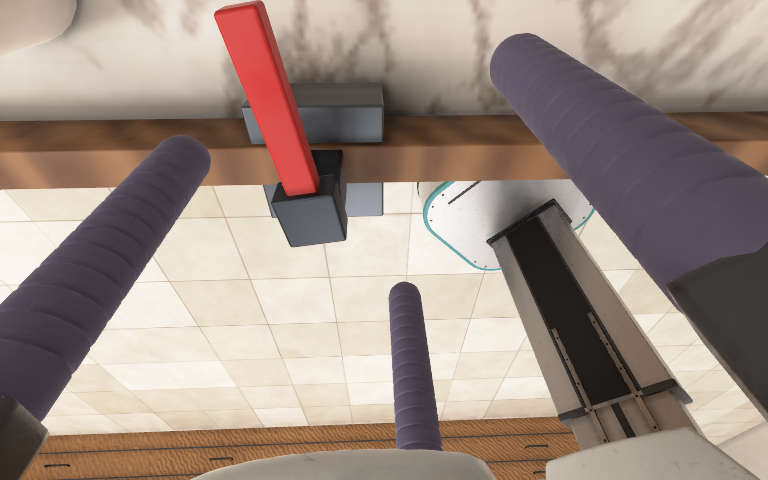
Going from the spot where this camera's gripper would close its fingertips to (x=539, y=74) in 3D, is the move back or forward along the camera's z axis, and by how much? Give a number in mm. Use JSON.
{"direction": "back", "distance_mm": 61}

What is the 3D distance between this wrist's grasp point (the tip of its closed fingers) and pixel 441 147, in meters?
0.108

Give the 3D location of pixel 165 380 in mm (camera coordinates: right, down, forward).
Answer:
(-1554, 999, 2404)

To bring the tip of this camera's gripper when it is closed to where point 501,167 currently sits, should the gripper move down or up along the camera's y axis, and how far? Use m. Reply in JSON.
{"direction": "up", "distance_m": 0.029}

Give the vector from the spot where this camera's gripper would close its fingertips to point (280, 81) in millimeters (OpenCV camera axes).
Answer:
(-39, -47, 9)

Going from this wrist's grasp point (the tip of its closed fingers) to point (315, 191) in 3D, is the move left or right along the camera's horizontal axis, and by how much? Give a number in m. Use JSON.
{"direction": "left", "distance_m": 0.031}

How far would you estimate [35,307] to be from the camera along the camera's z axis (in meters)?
0.063

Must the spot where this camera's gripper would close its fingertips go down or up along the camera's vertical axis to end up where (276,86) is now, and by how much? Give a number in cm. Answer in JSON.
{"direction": "up", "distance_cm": 4.5}

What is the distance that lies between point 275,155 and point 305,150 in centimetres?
1.5

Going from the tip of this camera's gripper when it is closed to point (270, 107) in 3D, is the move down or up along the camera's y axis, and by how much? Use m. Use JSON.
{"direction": "up", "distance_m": 0.038}

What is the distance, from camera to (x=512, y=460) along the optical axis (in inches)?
113.47

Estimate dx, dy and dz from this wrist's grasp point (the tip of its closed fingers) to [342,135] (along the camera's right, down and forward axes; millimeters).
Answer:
(-21, -47, 86)

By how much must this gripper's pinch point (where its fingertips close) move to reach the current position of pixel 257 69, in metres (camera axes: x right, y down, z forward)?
(-0.047, -0.050, 0.005)

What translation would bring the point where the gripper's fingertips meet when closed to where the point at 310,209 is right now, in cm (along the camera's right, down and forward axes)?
(-3.5, 0.6, 5.1)

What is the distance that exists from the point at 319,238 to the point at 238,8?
0.384ft

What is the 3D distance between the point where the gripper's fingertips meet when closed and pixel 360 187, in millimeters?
116

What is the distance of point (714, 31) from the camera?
9.12 inches

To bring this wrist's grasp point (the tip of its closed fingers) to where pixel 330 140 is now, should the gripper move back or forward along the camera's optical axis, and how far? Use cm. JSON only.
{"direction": "forward", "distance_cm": 8.8}

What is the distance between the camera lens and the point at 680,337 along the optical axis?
88.86 inches

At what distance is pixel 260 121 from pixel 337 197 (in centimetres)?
5.7
